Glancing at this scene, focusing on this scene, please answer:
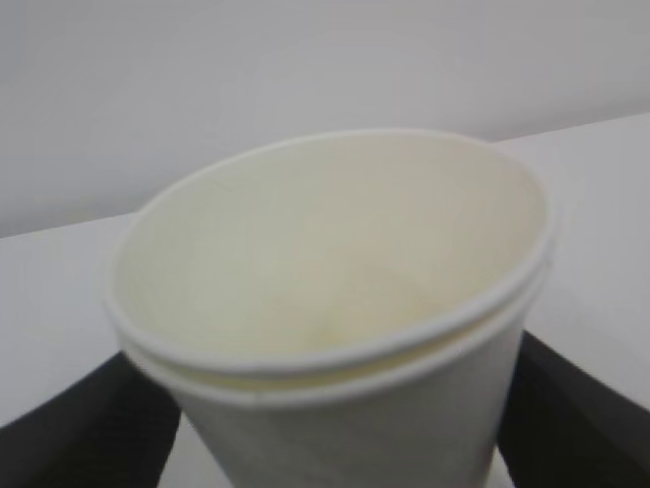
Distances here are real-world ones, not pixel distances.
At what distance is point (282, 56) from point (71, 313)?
0.172 meters

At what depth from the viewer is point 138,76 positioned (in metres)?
0.276

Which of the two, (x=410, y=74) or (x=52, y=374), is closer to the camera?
(x=52, y=374)

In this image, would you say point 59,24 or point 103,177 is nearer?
point 59,24

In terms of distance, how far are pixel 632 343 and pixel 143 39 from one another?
0.850ft

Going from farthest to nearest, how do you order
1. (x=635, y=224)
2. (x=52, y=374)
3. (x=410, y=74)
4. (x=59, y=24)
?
(x=410, y=74) → (x=59, y=24) → (x=635, y=224) → (x=52, y=374)

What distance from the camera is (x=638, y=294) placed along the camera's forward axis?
0.583ft

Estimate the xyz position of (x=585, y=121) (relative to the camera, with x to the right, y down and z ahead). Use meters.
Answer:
(0.176, -0.072, 0.342)

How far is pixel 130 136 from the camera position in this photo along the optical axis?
11.56 inches

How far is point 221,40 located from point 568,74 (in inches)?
8.50

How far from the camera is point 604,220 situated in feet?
0.724

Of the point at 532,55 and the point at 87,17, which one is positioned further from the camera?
the point at 532,55

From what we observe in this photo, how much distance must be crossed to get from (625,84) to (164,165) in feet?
0.991

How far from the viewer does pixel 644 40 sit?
31.6 cm

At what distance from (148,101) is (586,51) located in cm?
26.7

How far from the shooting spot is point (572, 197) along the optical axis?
241 mm

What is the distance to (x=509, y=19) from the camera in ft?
0.966

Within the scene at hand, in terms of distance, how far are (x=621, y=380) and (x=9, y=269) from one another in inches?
10.39

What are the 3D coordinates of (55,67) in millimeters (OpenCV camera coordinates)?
(-143, -85, 267)

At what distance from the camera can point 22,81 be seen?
268 millimetres

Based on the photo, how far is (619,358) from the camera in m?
0.155

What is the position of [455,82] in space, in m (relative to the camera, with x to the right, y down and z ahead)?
(0.081, -0.089, 0.310)

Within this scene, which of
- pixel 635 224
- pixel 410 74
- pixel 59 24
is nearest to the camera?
pixel 635 224
